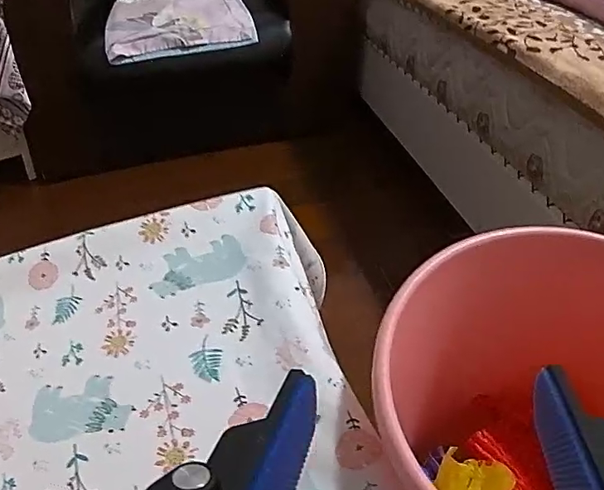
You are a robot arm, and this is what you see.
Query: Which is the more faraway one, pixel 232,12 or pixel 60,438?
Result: Seen from the camera, of pixel 232,12 and pixel 60,438 the further one is pixel 232,12.
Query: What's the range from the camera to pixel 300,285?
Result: In camera coordinates, pixel 300,285 has a depth of 31.0cm.
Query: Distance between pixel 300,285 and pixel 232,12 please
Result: The distance of pixel 300,285 from pixel 232,12 is about 108.2cm.
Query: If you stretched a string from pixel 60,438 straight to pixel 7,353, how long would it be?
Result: As the crow flies, pixel 60,438 to pixel 7,353 is 7.7cm.
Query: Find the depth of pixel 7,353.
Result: The camera's distance to pixel 7,353 comes out to 27.7cm.
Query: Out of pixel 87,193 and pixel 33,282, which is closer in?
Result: Of pixel 87,193 and pixel 33,282, the camera is closer to pixel 33,282.
